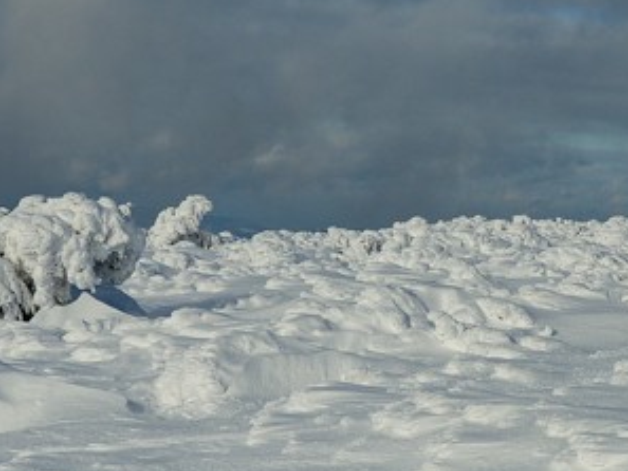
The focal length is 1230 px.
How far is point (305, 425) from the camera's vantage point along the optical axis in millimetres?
11804

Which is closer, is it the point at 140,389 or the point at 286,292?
the point at 140,389

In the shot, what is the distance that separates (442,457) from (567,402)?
86.9 inches

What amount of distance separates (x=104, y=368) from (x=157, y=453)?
323 centimetres

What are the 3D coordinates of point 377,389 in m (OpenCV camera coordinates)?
(0.68, 1.66, 13.04)

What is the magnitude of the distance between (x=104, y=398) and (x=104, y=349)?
7.17ft

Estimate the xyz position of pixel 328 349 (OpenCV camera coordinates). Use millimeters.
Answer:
(176, 1354, 14402)

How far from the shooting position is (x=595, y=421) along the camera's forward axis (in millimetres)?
11058

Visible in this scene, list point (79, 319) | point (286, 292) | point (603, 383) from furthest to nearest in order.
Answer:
point (286, 292)
point (79, 319)
point (603, 383)

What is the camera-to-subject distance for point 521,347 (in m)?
15.4

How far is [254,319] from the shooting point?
1741cm

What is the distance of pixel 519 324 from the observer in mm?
16600

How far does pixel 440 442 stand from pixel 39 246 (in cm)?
882

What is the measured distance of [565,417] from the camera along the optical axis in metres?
11.3

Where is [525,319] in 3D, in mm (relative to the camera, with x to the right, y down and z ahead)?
(2908, 1169, 16757)

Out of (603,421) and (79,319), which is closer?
(603,421)

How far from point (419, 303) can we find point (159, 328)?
3.64 meters

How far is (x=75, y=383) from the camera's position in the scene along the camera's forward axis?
13.1 m

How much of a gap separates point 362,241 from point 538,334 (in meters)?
28.9

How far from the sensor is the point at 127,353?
14.7 metres

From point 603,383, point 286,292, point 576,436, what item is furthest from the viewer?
point 286,292

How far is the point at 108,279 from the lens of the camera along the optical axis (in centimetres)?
1888

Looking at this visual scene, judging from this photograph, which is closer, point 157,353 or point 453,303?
point 157,353
